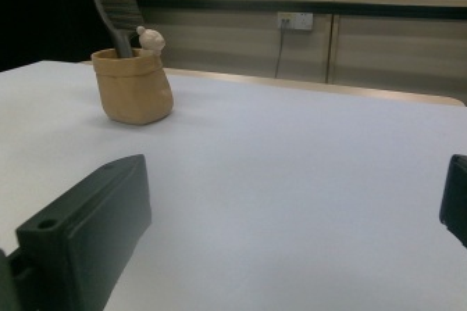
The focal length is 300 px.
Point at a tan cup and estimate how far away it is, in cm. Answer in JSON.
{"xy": [135, 86], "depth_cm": 33.7}
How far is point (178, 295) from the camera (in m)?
0.171
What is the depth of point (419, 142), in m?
0.324
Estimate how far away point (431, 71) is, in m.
1.353
